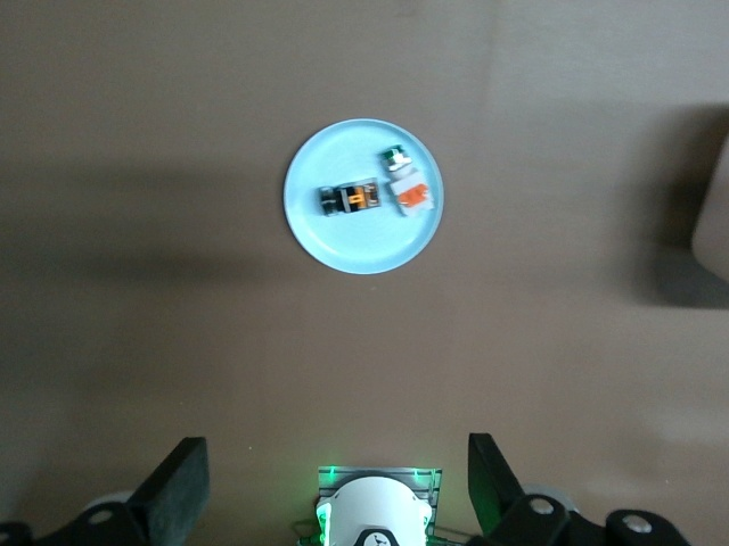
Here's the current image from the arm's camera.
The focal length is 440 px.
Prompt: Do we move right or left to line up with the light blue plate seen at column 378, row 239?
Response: Right

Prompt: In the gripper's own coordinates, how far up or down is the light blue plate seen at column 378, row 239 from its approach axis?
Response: 3.0 in up

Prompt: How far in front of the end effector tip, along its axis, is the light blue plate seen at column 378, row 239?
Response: About 15.5 in

